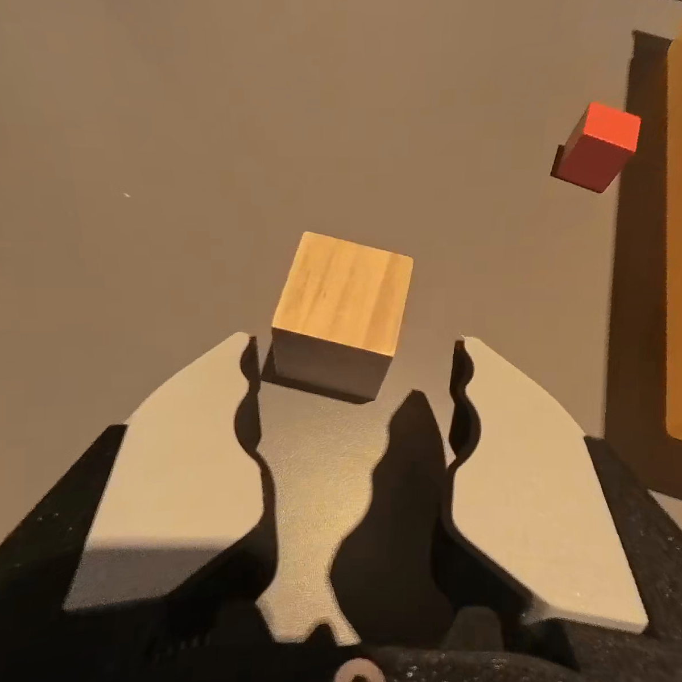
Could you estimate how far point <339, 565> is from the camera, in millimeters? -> Approximately 145 millimeters.
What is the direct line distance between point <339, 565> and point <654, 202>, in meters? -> Approximately 0.232 meters.
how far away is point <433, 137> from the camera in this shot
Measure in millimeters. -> Approximately 242 millimeters.
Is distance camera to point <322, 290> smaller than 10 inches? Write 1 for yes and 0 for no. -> 1
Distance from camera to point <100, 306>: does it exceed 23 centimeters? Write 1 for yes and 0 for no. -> 0
